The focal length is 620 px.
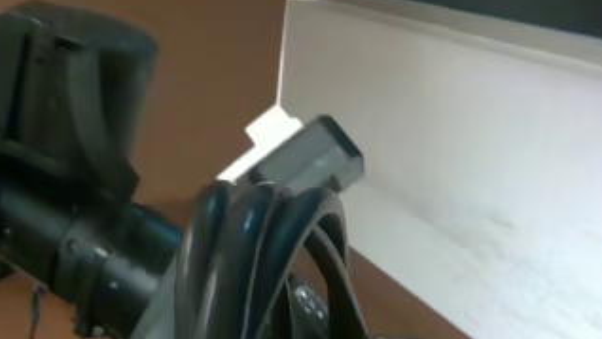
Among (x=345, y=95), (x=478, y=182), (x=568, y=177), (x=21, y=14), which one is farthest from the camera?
(x=345, y=95)

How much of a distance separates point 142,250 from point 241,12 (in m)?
0.836

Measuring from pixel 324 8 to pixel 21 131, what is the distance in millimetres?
820

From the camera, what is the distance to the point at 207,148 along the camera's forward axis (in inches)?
43.59

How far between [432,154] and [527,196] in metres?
0.147

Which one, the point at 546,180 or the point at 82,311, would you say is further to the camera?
the point at 546,180

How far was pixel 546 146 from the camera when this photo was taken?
722mm

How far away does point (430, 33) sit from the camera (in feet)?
2.763

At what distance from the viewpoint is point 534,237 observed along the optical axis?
0.745m

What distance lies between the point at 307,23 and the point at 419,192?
0.355 metres

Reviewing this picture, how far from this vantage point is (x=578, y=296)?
27.94 inches

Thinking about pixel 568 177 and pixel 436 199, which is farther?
pixel 436 199

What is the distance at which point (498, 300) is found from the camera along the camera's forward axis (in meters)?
0.799

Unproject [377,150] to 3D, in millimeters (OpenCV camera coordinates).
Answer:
(110, -27, 954)

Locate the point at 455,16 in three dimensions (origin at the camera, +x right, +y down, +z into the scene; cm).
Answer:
(19.4, -19.7, 84.1)

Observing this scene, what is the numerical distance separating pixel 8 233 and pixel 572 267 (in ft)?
2.047

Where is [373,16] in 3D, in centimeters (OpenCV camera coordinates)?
(10.2, -22.2, 93.2)

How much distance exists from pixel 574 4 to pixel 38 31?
681mm

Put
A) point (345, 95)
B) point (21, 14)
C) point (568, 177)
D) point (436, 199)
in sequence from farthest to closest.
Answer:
point (345, 95), point (436, 199), point (568, 177), point (21, 14)

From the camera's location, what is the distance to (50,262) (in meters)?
0.251

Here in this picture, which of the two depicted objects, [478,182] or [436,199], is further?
[436,199]

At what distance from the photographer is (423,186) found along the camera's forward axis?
0.883 metres

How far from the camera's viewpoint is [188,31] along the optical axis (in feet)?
3.232
